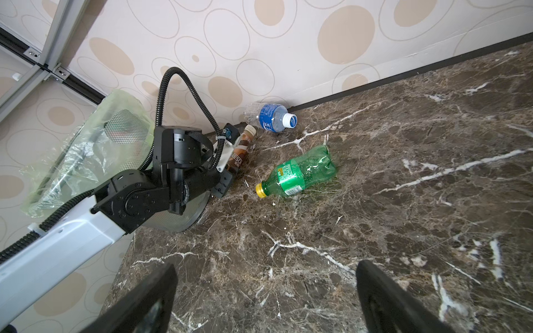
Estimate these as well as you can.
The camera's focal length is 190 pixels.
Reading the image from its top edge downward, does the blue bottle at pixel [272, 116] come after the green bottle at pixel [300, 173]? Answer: no
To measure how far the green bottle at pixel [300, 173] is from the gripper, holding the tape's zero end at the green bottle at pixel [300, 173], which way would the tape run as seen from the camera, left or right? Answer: left
